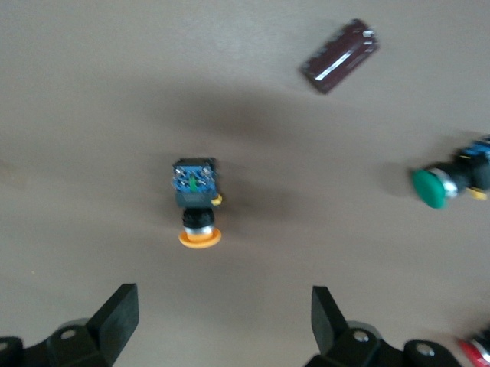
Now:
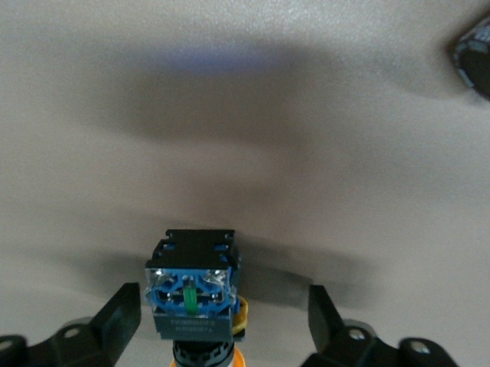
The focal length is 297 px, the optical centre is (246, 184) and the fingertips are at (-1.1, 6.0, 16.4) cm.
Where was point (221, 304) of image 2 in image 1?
[207, 186]
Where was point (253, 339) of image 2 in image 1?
[226, 224]
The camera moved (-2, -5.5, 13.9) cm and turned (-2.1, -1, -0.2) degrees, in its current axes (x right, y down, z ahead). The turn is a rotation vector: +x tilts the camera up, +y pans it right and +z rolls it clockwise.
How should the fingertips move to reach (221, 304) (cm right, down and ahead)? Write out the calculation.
In image 1: (207, 186)
Lens distortion: small
Corrected for the turn = (207, 186) rotated by (2.1, 1, 0.2) degrees = (212, 175)
Parallax in y = 175 - 304 = -129 px
Pixels from centre = 175 - 184 = -9 px
Depth = (focal length * move down - pixels from centre * move ahead) / parallax = (297 * (-5.5) - (-9) * 13.9) / (-129) = (-1633.5 - (-125.1)) / (-129) = -1508.4 / (-129) = 11.7 cm
Right of the camera = (x - centre x) * depth / focal length = (221 - 246) * 11.7 / 297 = -1.0 cm
Down from the camera = (y - centre y) * depth / focal length = (304 - 184) * 11.7 / 297 = 4.7 cm
From the fingertips = (right, down, depth) - fingertips = (-1.0, 4.7, 11.7) - (-1.1, 6.0, 16.4) = (0.1, -1.3, -4.7) cm
Is that point where the fingertips would close? no
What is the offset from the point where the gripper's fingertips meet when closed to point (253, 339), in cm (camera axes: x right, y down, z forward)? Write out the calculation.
In image 1: (226, 224)
Lens distortion: small
Corrected for the turn = (226, 224) rotated by (2.1, 1, 0.2) degrees = (231, 213)
Parallax in y = 213 - 339 = -126 px
Pixels from centre = 213 - 184 = 29 px
Depth = (focal length * move down - pixels from centre * move ahead) / parallax = (297 * (-5.5) - 29 * 13.9) / (-126) = (-1633.5 - 403.1) / (-126) = -2036.6 / (-126) = 16.2 cm
Right of the camera = (x - centre x) * depth / focal length = (253 - 246) * 16.2 / 297 = 0.4 cm
Down from the camera = (y - centre y) * depth / focal length = (339 - 184) * 16.2 / 297 = 8.5 cm
From the fingertips = (right, down, depth) - fingertips = (0.4, 8.5, 16.2) - (-1.1, 6.0, 16.4) = (1.5, 2.5, -0.2) cm
Is that point where the fingertips would close? no
